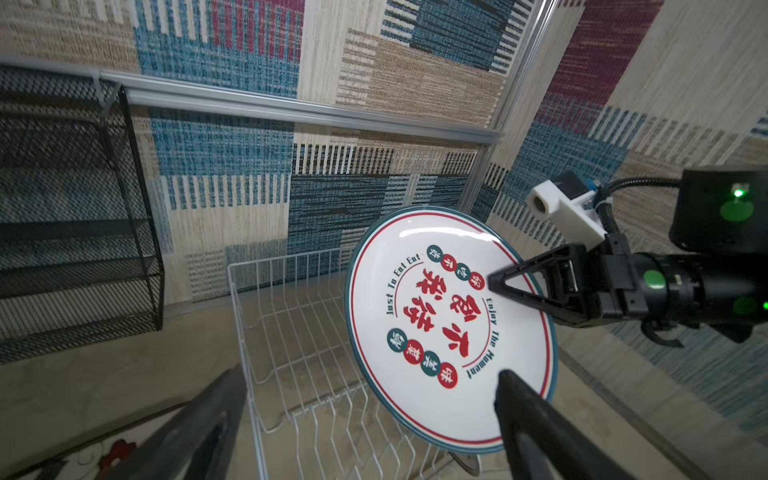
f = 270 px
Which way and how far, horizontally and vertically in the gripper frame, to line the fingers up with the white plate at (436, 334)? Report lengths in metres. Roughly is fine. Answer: It's 0.06 metres to the right and 0.09 metres down in the gripper's frame.
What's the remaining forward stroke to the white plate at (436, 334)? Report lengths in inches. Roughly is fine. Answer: 4 inches forward.
